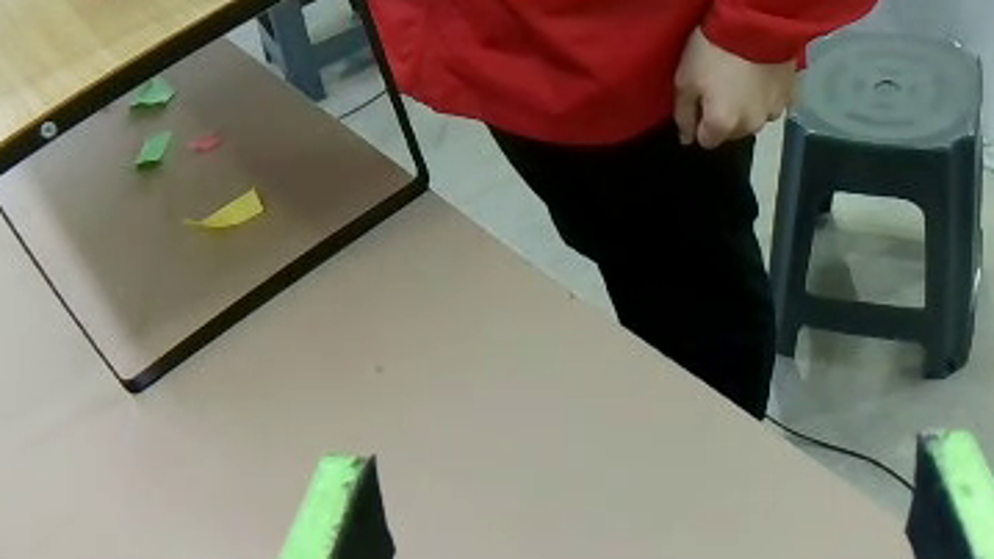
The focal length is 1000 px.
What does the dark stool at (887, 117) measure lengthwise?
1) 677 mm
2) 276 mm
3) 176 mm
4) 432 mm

4

